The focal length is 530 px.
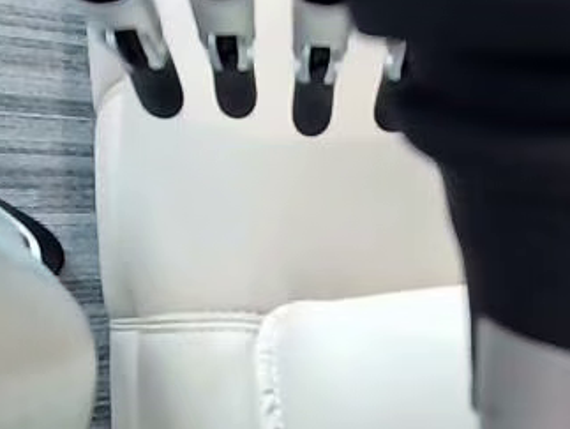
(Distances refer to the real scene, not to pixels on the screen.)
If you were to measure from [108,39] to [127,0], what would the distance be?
18 mm

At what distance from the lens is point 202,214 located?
246mm

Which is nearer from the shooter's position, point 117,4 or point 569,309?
point 569,309

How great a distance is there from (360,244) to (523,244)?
0.196 meters

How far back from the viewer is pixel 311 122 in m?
0.178

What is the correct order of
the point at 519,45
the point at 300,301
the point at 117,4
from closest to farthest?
1. the point at 519,45
2. the point at 117,4
3. the point at 300,301

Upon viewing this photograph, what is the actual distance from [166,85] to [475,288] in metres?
0.121

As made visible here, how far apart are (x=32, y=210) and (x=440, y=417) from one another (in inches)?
19.43

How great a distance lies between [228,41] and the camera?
0.503 ft

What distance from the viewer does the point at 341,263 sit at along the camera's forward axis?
0.810ft

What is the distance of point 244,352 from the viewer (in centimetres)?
22.2

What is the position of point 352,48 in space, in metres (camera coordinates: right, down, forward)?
(0.034, -0.083, 0.273)

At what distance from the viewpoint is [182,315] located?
0.241 m

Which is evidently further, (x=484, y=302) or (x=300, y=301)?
(x=300, y=301)

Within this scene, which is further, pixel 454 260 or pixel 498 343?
pixel 454 260

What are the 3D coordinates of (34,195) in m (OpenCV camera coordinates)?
(-0.255, -0.019, 0.554)

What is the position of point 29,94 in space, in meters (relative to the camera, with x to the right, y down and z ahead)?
(-0.265, -0.123, 0.571)

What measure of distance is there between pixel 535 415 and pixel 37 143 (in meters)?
0.585

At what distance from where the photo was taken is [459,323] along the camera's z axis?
210 mm

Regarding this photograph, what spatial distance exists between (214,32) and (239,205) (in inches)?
4.13

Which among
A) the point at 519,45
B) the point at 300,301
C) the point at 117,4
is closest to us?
the point at 519,45

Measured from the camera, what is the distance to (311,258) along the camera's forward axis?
244mm

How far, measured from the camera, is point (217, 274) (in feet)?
0.786
